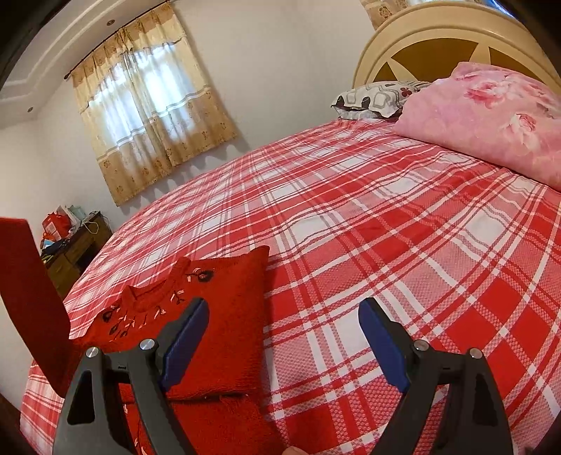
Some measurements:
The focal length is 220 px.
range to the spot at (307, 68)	157.8 centimetres
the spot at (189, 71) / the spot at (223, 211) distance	187.9 centimetres
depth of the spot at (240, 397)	12.2 centimetres
